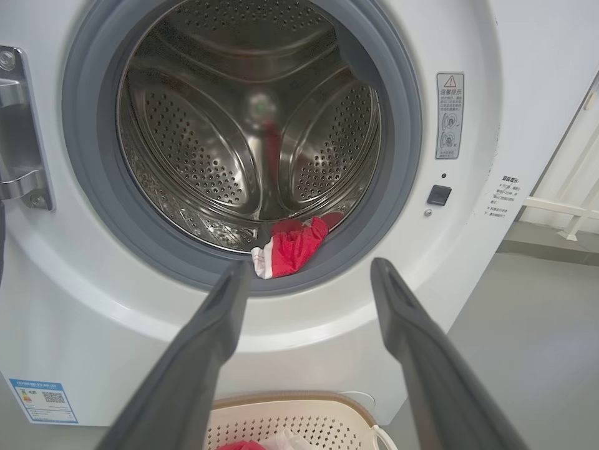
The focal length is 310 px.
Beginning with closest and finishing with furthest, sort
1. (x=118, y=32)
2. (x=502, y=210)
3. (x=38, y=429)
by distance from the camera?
(x=118, y=32) < (x=502, y=210) < (x=38, y=429)

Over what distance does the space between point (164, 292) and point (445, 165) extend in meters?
0.33

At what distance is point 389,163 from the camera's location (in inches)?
11.95

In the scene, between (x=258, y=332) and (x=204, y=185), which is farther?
(x=204, y=185)

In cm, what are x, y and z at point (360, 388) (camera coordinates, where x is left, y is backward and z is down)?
(-9.2, -45.3, 24.3)

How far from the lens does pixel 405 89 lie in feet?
0.85

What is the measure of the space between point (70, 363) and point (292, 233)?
1.032 ft

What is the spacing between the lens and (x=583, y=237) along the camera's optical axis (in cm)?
138.9

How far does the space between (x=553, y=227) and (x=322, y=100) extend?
1530 mm

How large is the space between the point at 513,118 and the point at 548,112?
0.04 metres

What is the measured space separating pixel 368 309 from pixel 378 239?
0.10 meters

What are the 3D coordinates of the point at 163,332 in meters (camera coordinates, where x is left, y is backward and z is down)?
(0.160, -0.366, 0.127)

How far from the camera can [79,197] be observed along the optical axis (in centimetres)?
28.5

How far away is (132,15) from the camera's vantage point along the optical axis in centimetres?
21.4

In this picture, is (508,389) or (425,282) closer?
(425,282)

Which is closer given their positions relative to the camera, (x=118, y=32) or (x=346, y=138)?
(x=118, y=32)

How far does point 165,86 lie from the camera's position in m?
0.55

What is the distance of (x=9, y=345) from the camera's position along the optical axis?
0.35 metres

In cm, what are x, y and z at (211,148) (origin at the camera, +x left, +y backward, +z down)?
(17.8, -61.9, -15.5)

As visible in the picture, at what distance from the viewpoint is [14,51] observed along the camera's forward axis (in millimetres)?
217

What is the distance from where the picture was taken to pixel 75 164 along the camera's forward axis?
0.27 m

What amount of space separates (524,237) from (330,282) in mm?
1326

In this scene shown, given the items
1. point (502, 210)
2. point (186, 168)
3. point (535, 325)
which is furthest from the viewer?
point (535, 325)
